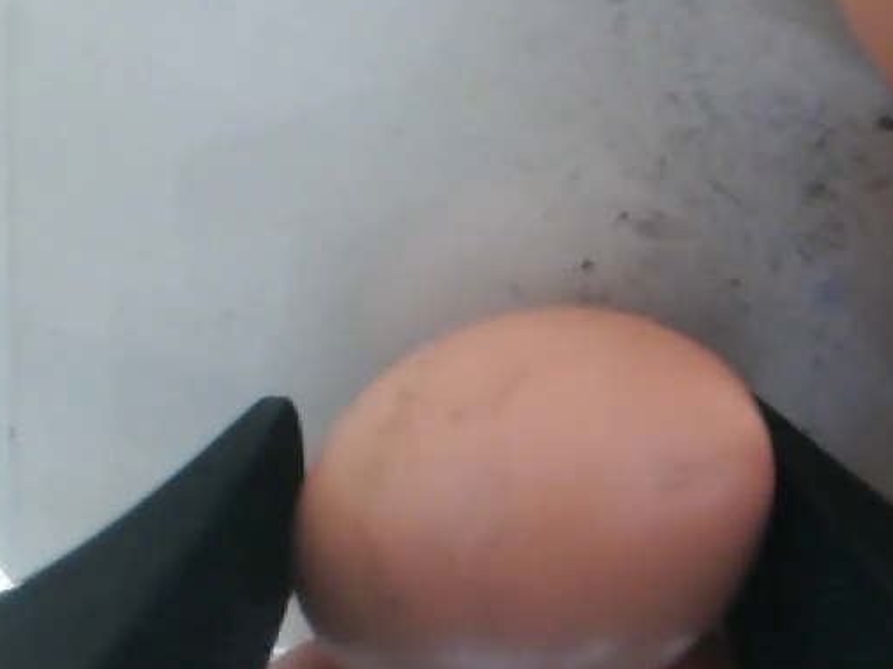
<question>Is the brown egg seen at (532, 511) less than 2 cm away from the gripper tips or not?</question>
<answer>No.</answer>
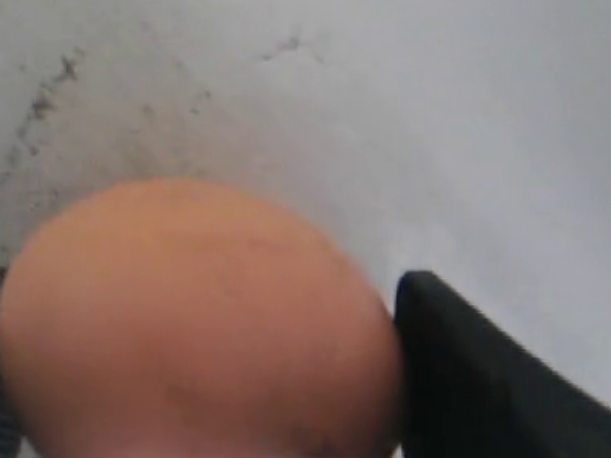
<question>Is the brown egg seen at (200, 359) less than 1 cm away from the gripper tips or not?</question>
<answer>No.</answer>
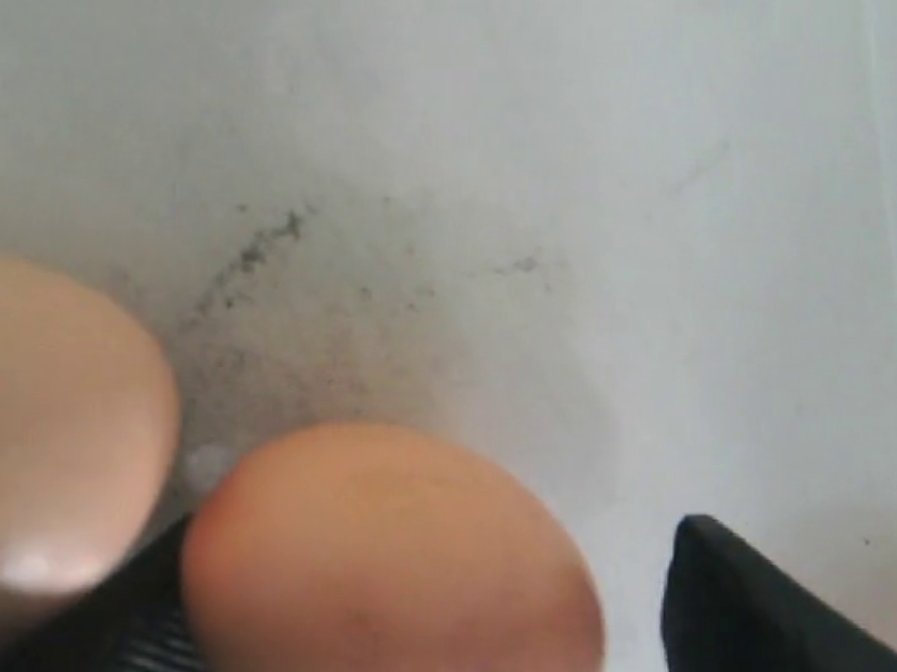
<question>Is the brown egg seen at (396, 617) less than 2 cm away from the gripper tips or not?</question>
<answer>No.</answer>
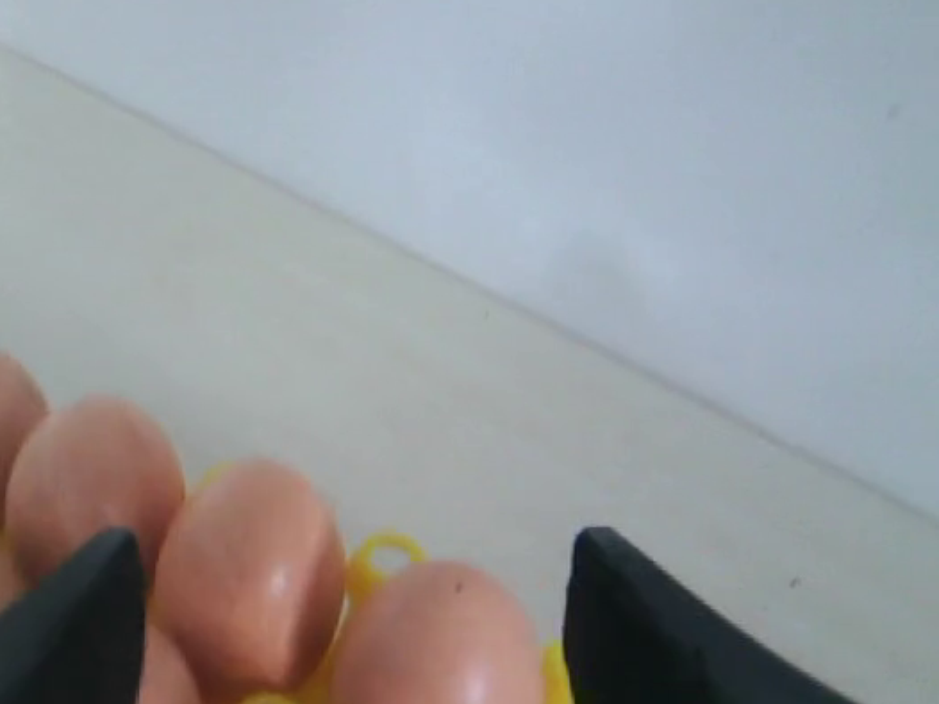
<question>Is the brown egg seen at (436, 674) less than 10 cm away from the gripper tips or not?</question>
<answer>Yes.</answer>
